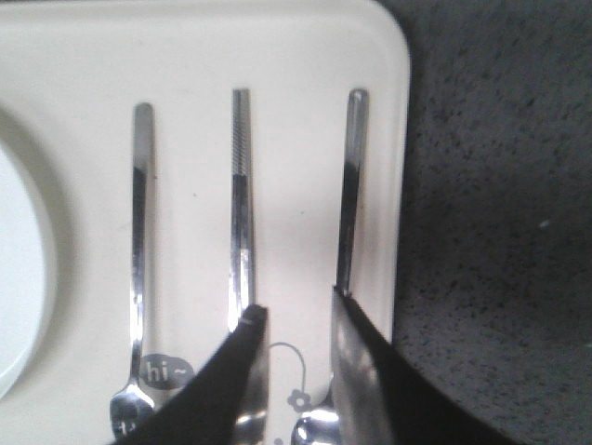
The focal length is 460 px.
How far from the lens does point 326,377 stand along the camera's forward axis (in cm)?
22.1

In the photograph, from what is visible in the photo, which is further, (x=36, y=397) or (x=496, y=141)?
(x=36, y=397)

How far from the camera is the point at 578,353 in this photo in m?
0.200

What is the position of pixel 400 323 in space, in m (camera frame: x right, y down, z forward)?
(0.048, 0.047, 0.214)

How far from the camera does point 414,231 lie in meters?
0.210

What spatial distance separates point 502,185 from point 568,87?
4.8 centimetres

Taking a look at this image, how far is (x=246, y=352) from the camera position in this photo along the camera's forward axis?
0.089 metres

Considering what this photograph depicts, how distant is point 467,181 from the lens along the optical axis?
0.205 metres

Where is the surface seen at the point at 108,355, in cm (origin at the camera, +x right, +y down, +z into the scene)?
(-9.7, 6.9, 24.1)

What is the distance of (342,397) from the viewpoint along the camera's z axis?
10.6 cm

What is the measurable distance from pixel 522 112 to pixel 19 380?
28.7 centimetres

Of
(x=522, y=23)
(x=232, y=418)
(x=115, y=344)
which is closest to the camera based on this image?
(x=232, y=418)

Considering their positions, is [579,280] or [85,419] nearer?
[579,280]

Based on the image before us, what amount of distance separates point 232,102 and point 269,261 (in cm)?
7.9

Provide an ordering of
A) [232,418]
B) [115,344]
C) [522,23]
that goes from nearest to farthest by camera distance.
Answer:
[232,418] < [522,23] < [115,344]

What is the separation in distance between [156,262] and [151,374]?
2.26 inches

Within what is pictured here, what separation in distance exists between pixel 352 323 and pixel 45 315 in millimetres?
185

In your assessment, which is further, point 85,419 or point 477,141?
point 85,419

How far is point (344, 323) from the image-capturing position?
0.335ft

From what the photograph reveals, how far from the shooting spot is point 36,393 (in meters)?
0.250

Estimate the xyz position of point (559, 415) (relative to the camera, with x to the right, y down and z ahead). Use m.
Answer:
(0.115, 0.084, 0.203)

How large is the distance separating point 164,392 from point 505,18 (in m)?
0.237

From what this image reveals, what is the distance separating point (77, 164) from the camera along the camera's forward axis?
237 millimetres
